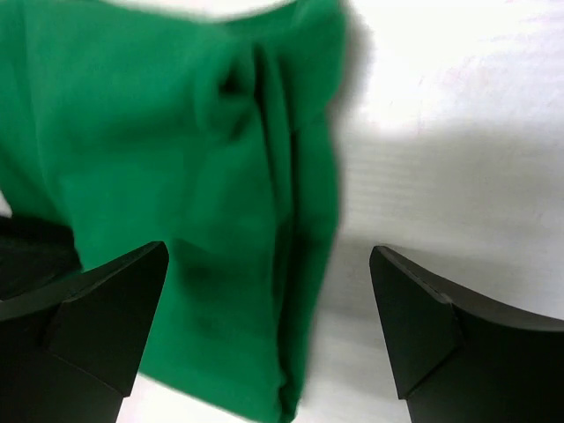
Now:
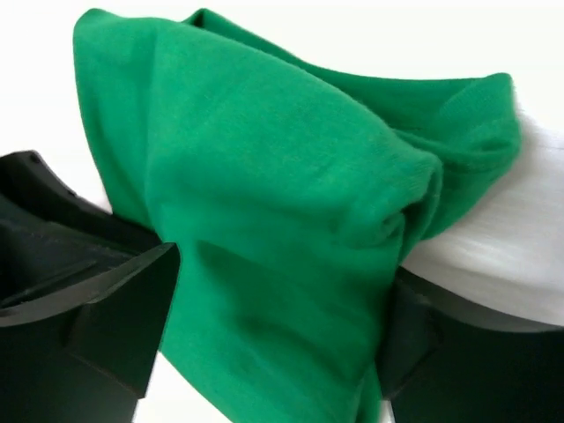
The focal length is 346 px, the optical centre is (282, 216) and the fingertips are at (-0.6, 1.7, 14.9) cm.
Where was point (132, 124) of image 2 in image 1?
[16, 105]
